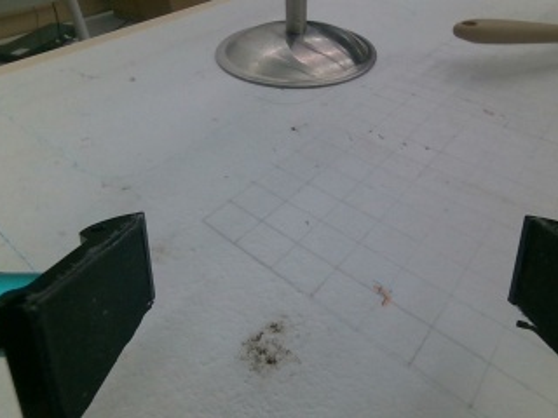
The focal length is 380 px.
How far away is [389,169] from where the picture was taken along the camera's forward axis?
0.230m

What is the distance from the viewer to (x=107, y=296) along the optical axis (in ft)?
0.240

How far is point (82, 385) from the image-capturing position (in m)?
0.065

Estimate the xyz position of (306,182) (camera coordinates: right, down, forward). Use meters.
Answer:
(0.016, -0.016, 0.223)

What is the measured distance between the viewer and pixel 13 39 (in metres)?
1.848

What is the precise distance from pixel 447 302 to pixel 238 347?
0.092 meters

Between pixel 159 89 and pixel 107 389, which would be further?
pixel 159 89

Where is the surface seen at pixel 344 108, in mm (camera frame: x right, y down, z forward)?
(49, -75, 283)

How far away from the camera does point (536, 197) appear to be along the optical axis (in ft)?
0.689

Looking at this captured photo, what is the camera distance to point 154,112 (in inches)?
11.14

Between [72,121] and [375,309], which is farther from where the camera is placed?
[72,121]

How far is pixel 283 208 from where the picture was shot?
8.17 inches

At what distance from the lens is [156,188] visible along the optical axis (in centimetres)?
22.1

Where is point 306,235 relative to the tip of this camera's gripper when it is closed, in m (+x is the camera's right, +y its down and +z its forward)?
(0.000, 0.006, 0.080)

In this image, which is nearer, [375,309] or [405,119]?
[375,309]

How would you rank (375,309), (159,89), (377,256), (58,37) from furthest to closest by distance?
1. (58,37)
2. (159,89)
3. (377,256)
4. (375,309)

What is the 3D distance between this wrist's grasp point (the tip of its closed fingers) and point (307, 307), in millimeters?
61

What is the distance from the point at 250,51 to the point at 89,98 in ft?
0.464

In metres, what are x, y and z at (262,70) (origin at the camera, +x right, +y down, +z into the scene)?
(-0.014, -0.117, 0.321)

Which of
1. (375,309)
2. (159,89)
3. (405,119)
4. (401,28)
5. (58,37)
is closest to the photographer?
(375,309)

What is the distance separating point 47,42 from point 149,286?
7.181 ft

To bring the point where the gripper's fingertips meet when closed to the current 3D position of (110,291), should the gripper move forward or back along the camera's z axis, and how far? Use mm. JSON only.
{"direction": "back", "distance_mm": 39}

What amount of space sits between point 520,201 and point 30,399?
0.232 meters

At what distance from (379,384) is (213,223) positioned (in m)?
0.110

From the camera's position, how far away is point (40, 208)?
21.1 cm

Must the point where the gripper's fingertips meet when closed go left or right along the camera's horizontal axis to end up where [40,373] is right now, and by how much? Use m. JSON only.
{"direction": "left", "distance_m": 0.049}

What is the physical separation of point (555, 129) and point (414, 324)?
20.5 cm
